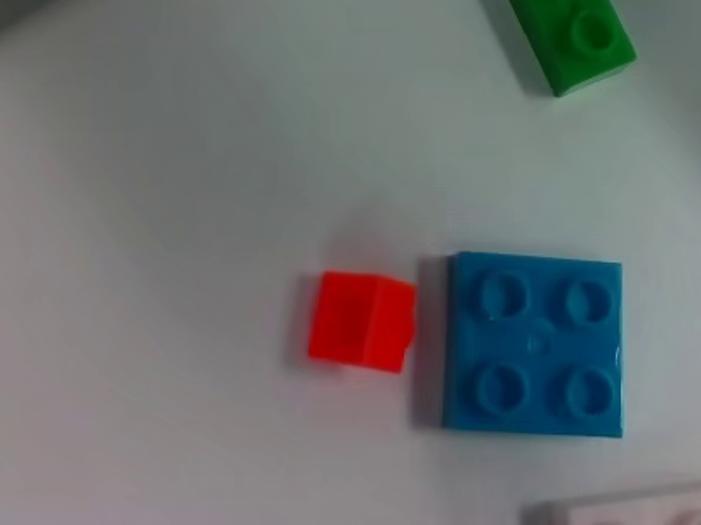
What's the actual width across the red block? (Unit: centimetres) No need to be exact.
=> 2
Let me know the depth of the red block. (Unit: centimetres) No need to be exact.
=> 18
